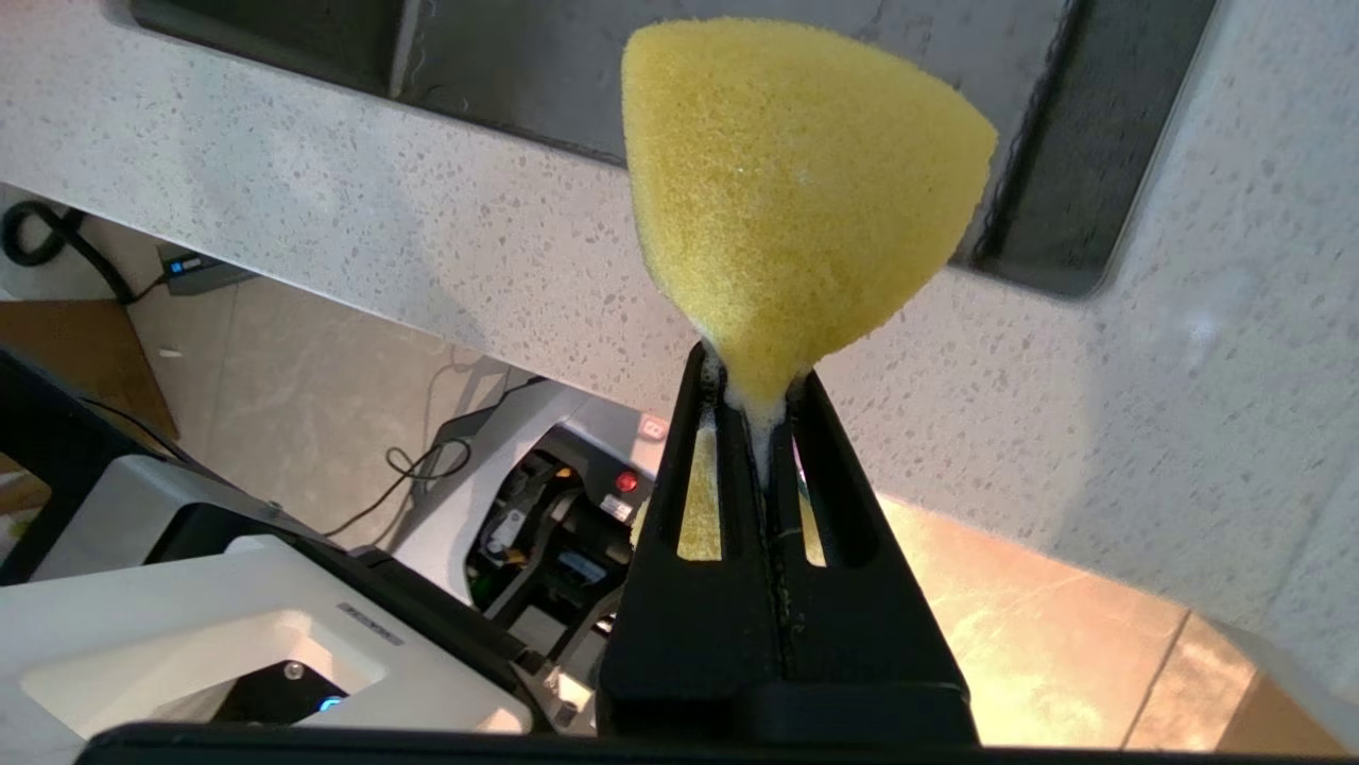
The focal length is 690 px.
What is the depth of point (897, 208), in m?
0.115
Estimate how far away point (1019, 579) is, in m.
1.101
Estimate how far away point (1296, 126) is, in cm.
24.6
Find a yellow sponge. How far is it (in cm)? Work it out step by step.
Position in the image: (809, 152)
Endpoints: (651, 273), (895, 57)
Apparent size = sqrt((895 - 651)^2 + (273 - 57)^2) = 326 px
Real size ≈ 5.4 cm
Distance from the camera = focal length * real size / apparent size = 690 * 5.4 / 326 = 11.4 cm
